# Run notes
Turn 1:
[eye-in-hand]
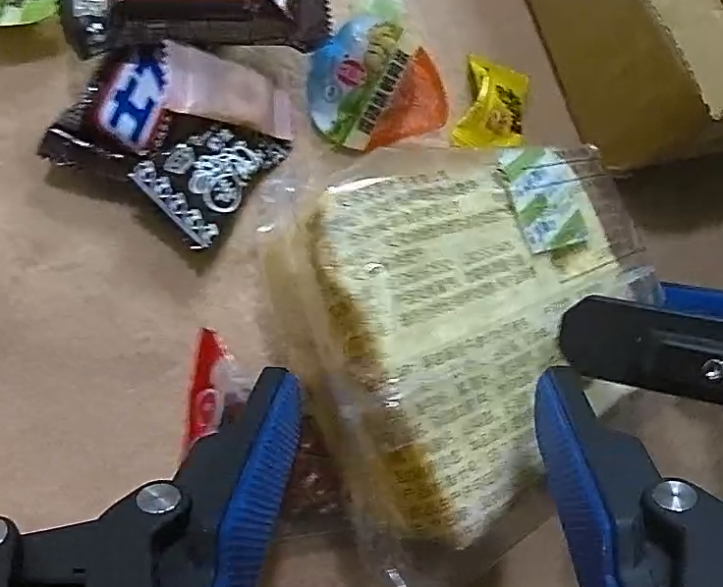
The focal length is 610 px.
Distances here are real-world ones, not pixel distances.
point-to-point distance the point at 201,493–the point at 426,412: 4 cm.
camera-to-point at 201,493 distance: 8 cm.
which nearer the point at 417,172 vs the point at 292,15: The point at 417,172.
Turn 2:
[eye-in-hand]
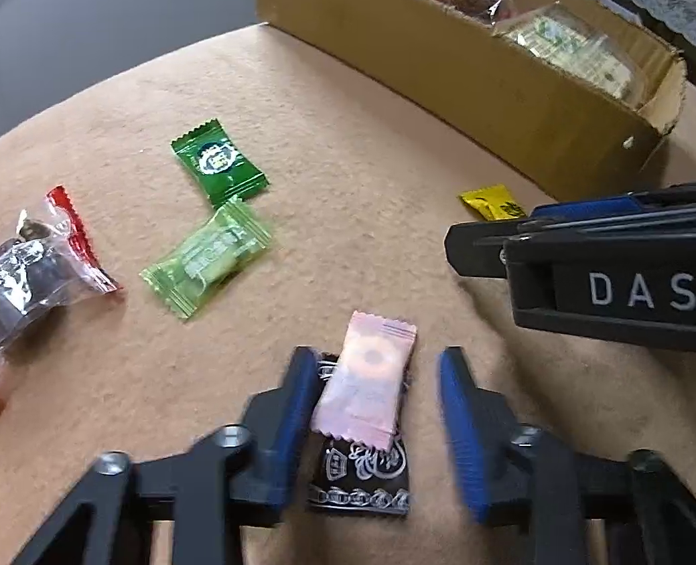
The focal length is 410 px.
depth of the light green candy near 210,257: 14 cm.
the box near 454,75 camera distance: 17 cm.
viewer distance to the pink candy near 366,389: 12 cm.
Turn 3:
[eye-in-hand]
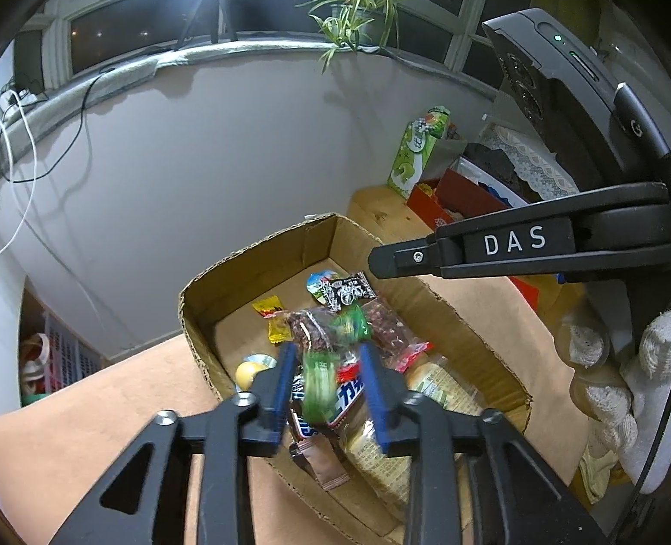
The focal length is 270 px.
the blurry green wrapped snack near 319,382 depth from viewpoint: 11 cm.
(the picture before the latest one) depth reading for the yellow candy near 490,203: 16 cm.
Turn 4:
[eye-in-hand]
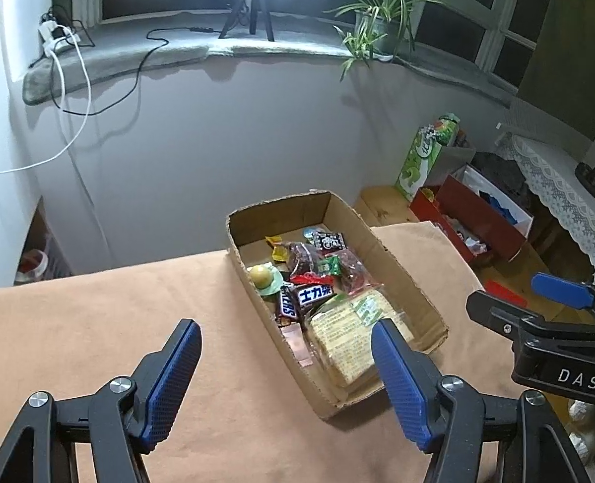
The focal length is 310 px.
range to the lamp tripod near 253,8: 57 cm.
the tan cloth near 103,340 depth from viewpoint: 28 cm.
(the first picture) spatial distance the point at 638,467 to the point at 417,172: 8 cm.
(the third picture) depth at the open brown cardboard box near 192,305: 18 cm.
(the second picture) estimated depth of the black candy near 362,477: 11 cm.
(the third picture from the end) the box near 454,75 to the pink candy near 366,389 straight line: 14 cm.
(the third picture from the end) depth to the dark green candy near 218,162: 16 cm.
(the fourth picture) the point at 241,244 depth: 41 cm.
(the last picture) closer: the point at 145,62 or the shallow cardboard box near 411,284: The shallow cardboard box near 411,284.
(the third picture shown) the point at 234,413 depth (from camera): 7 cm.
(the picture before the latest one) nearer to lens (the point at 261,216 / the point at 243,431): The point at 243,431.
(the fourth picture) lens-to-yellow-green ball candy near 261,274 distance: 35 cm.
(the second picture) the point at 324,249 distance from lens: 15 cm.
